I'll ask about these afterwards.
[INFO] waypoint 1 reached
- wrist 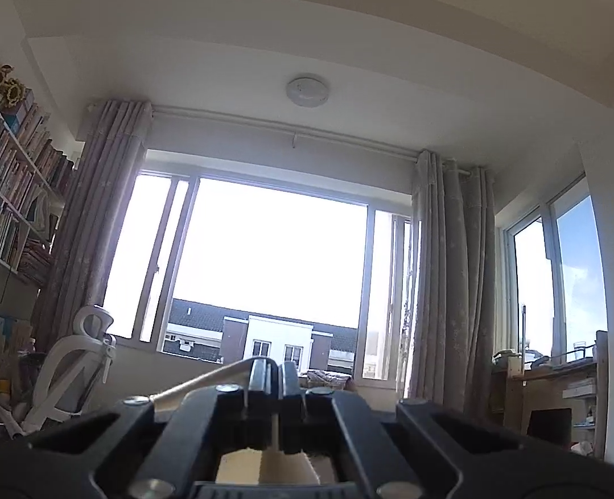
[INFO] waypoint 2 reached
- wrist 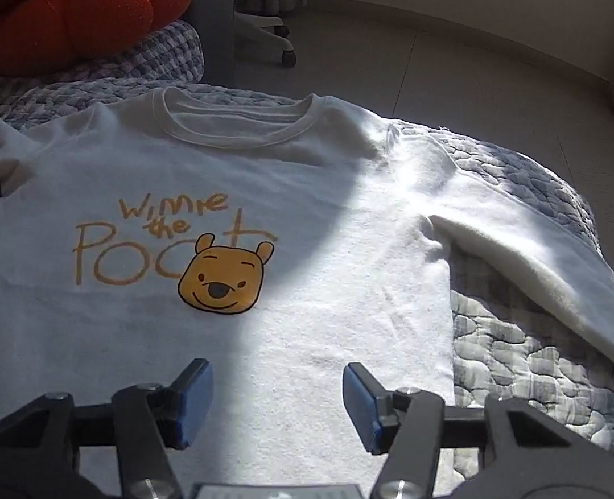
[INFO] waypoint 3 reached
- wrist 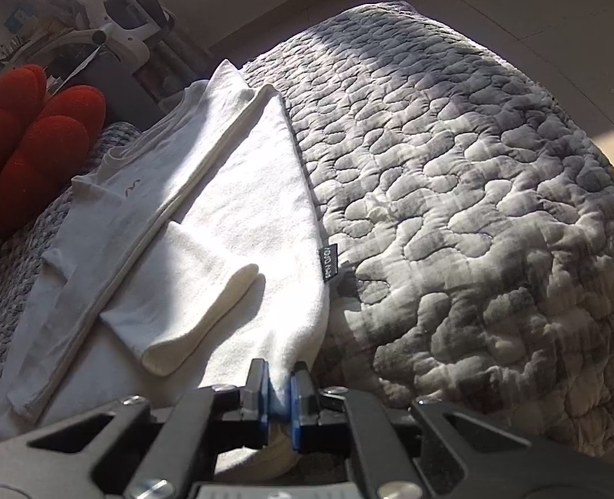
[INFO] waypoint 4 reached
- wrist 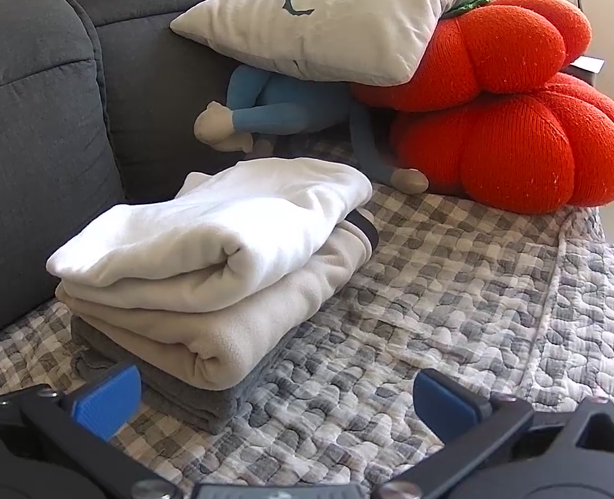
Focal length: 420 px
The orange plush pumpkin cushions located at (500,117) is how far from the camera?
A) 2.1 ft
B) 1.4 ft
B

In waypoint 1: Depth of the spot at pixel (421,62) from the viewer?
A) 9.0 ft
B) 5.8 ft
B

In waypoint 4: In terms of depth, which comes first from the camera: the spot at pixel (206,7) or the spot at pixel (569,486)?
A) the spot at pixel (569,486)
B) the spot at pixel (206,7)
A

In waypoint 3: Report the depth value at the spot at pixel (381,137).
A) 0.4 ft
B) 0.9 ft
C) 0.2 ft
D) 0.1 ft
B

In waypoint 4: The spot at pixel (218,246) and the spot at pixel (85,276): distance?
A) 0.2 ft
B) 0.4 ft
B

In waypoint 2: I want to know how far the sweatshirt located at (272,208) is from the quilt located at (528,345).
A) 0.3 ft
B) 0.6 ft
B

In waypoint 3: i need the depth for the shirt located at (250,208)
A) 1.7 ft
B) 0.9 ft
B

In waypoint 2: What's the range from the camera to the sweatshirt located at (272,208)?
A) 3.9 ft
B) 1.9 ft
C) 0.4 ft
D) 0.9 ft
D

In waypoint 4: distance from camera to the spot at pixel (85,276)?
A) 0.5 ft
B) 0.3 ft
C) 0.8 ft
C

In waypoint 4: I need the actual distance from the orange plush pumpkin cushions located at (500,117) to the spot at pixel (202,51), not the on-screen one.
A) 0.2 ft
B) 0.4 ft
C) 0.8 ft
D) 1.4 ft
D

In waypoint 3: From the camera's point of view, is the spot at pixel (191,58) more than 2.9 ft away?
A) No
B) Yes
B

